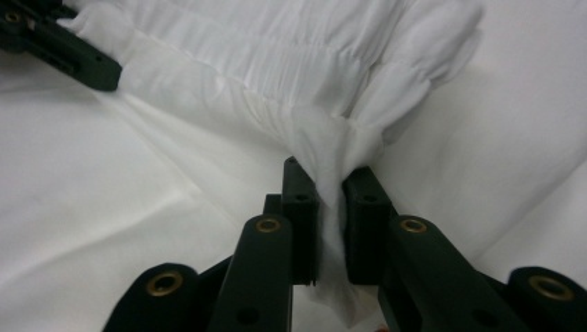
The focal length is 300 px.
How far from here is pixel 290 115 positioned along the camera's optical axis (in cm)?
10.6

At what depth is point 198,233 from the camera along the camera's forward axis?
130 millimetres

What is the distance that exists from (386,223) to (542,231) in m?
0.104

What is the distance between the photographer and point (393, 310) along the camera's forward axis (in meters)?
0.069

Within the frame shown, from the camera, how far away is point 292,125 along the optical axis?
101 mm

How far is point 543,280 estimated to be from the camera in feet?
0.189

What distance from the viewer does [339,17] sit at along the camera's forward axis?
101 mm

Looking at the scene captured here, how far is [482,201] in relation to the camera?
0.139 m

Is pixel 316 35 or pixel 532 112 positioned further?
pixel 532 112

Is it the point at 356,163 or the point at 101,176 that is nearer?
the point at 356,163

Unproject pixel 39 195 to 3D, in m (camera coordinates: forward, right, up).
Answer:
(0.155, -0.132, -0.015)

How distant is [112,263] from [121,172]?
0.146 ft

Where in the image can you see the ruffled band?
(277,49)

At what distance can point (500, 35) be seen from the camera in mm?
174

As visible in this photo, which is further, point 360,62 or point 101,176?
point 101,176

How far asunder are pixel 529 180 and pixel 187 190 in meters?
0.159

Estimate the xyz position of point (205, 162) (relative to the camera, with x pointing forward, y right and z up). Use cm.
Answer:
(14.1, -4.1, 0.2)
